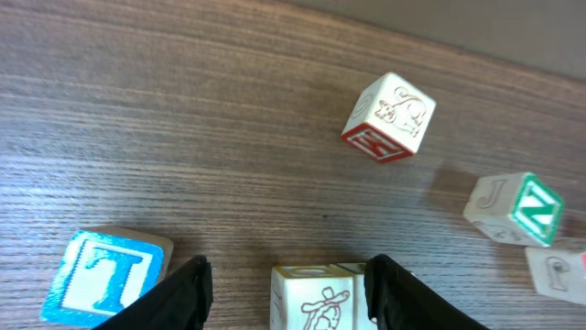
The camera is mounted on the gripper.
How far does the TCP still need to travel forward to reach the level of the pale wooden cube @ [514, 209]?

51mm from the fingertips.

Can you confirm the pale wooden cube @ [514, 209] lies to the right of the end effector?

yes

